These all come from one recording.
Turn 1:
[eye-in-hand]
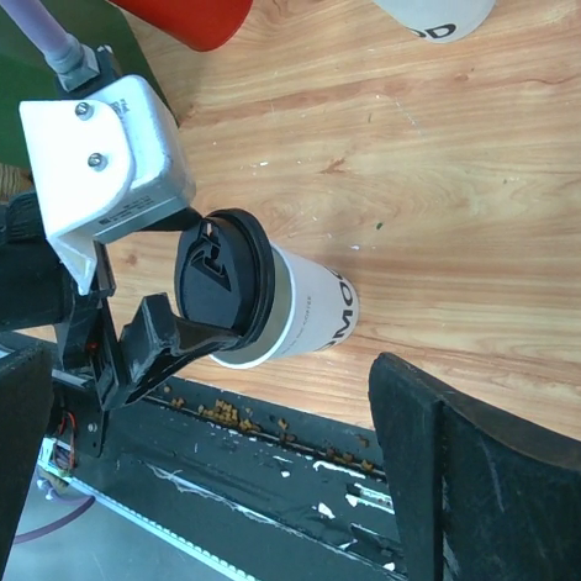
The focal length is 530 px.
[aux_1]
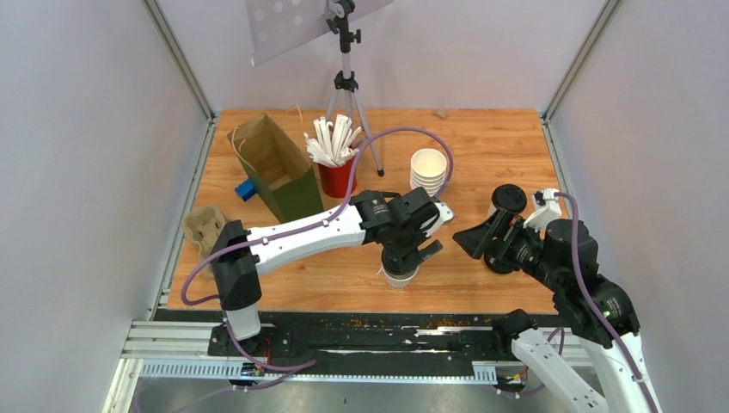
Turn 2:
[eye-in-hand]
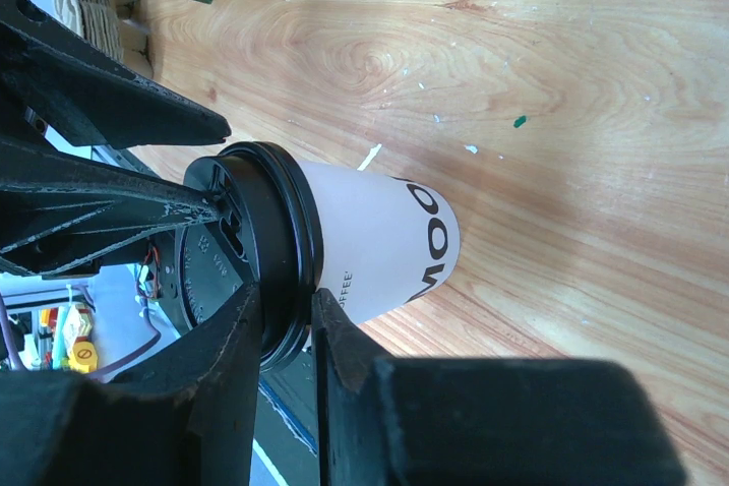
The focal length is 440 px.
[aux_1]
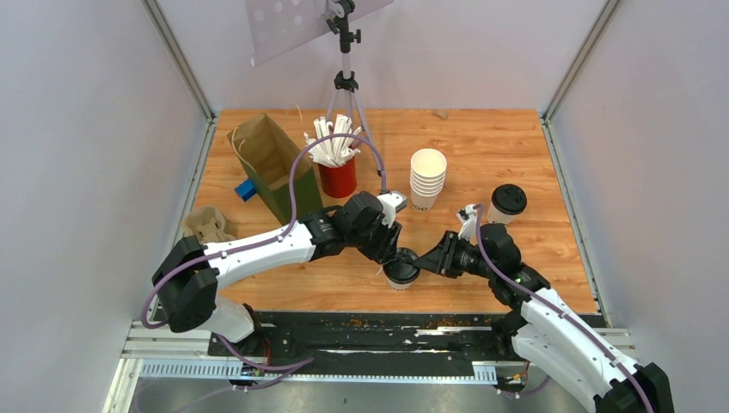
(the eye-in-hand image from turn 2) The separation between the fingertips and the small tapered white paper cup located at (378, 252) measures 4.1 cm.
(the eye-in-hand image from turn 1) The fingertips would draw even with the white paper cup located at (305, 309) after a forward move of 12.5 cm.
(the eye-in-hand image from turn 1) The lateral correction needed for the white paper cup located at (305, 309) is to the right.
